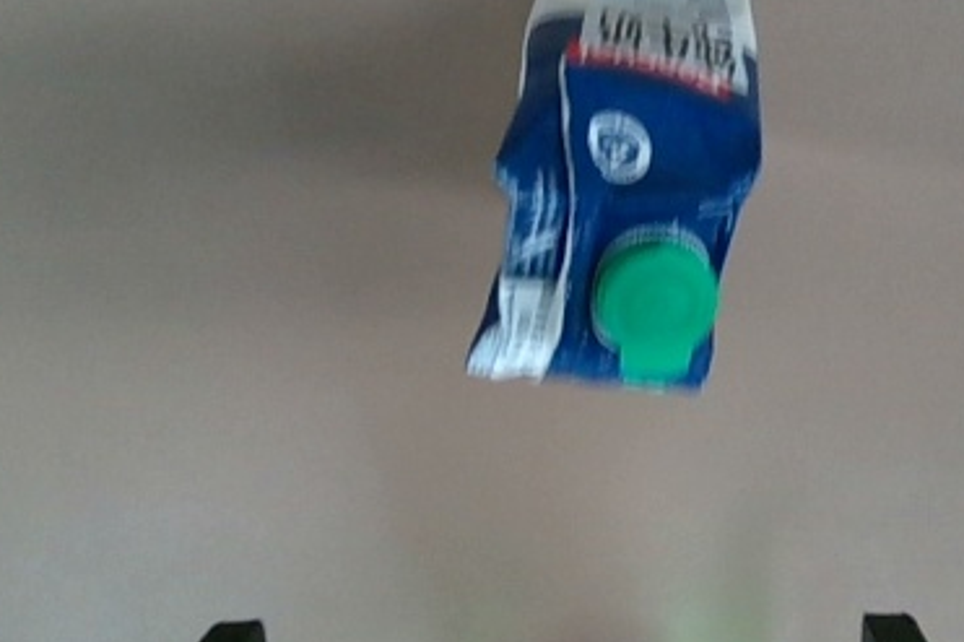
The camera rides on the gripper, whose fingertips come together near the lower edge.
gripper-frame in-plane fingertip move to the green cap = Right 0.018 m, up 0.044 m.
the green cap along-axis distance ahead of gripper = 0.095 m.
